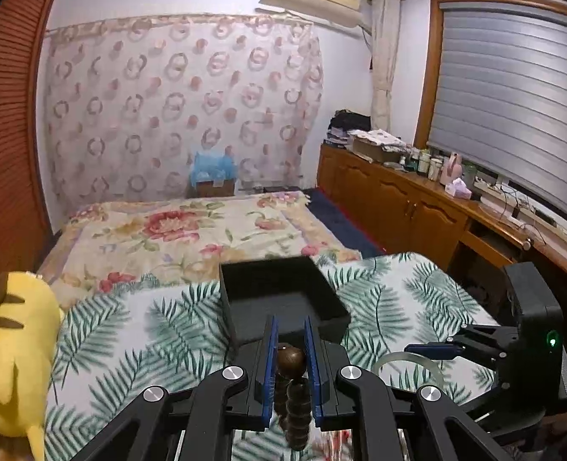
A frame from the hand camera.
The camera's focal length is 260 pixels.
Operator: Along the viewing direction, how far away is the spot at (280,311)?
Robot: 335 millimeters
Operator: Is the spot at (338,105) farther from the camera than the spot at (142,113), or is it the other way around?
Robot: The spot at (338,105)
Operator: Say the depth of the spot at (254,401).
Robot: 65 millimeters
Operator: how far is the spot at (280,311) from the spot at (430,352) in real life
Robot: 200 millimeters
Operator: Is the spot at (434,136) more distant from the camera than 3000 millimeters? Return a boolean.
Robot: False
